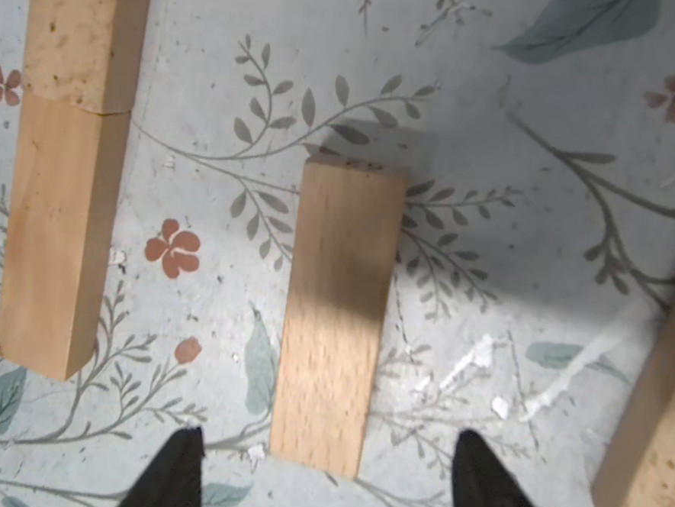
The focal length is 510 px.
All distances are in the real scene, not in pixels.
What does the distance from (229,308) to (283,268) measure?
21mm

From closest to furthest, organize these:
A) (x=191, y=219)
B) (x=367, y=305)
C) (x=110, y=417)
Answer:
(x=367, y=305) < (x=191, y=219) < (x=110, y=417)

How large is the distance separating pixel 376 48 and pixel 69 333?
4.48 inches

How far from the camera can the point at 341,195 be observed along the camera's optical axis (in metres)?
0.121

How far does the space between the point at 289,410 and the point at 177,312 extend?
0.045 m

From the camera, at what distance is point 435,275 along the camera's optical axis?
138mm

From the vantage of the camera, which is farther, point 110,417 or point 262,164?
point 110,417

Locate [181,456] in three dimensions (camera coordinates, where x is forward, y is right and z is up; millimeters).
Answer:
(91, -26, -31)

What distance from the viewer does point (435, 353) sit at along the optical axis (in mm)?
145

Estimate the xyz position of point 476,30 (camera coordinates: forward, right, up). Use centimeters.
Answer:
(11.8, 3.3, 5.0)

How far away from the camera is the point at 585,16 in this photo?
0.368 ft

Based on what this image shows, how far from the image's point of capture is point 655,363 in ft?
0.423

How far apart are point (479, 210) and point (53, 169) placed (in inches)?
4.47

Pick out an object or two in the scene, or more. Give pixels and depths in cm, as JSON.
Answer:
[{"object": "short plank", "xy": [333, 313], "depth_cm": 13.0}]

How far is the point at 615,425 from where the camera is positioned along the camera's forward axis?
0.141 meters

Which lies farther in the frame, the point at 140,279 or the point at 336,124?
the point at 140,279

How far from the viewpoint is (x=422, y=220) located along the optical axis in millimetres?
134

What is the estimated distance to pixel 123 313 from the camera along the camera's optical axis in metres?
0.162
